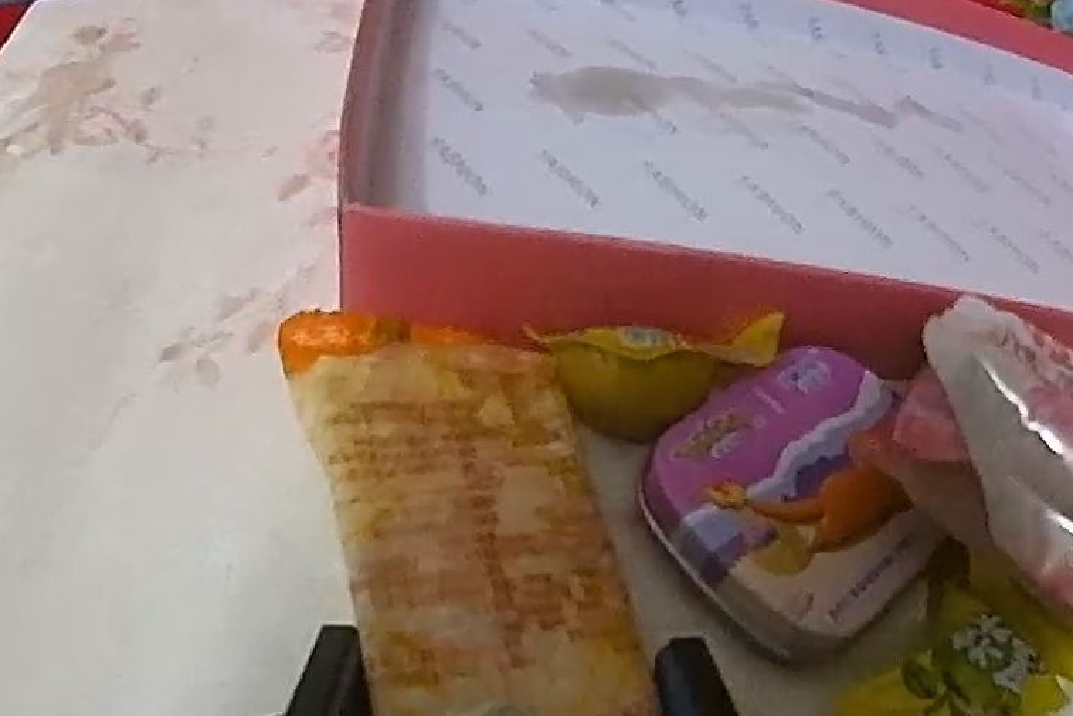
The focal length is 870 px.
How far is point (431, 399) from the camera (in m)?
0.136
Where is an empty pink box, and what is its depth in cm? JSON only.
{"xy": [656, 253], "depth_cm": 15.0}
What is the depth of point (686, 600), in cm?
14.2
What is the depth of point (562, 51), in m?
0.245
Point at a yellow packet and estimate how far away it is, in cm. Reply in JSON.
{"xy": [961, 699], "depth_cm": 11.7}
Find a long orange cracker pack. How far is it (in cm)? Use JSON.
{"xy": [472, 586], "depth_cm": 11.5}
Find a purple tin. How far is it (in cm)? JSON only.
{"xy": [777, 508], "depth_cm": 13.5}
